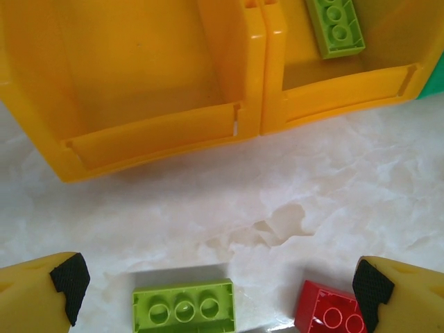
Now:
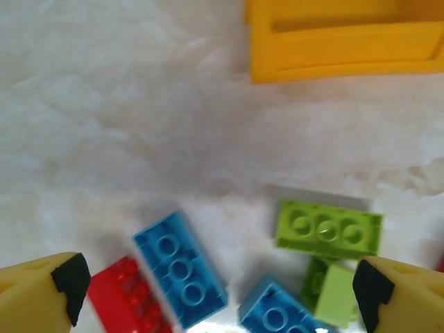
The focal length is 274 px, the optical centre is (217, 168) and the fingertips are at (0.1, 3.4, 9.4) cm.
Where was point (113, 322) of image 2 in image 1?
out of view
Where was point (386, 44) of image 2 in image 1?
[190, 128]
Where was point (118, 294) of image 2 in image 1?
out of view
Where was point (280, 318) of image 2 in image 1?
out of view
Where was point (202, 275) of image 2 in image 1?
out of view
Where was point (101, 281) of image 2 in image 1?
out of view
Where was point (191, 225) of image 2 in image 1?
out of view
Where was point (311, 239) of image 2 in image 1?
[171, 322]
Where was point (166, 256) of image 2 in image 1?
out of view
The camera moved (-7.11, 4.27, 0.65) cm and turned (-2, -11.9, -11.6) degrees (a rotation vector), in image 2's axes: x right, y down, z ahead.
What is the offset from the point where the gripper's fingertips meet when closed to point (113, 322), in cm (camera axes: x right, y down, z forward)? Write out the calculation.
In image 1: out of view, so can't triangulate
Depth by eye ~ 15.4 cm
Right of the camera ~ -5.9 cm
Down from the camera ~ 8.8 cm
From the fingertips = (right, down, depth) - fingertips = (-5.9, 8.8, 15.4) - (0.1, 3.4, 9.4) = (-6.0, 5.4, 6.0) cm
Would closing now pinch that exact spot? no
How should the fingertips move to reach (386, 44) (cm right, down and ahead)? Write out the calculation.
In image 1: (190, 128)
Lens distortion: small
Without the rotation = (190, 128) rotated by (2, 11.9, 11.6) degrees = (256, 119)
Parallax in x = 256 - 386 = -130 px
Pixels from centre = 256 - 217 = 39 px
Depth = (focal length * move right - pixels from centre * move ahead) / parallax = (274 * (-7.11) - 39 * 0.65) / (-130) = (-1948.14 - 25.35) / (-130) = -1973.49 / (-130) = 15.2 cm
Right of the camera ~ 9.5 cm
Down from the camera ~ -7.0 cm
From the fingertips = (right, down, depth) - fingertips = (9.5, -7.0, 15.2) - (0.1, 3.4, 9.4) = (9.4, -10.4, 5.8) cm
Would closing now pinch that exact spot? no
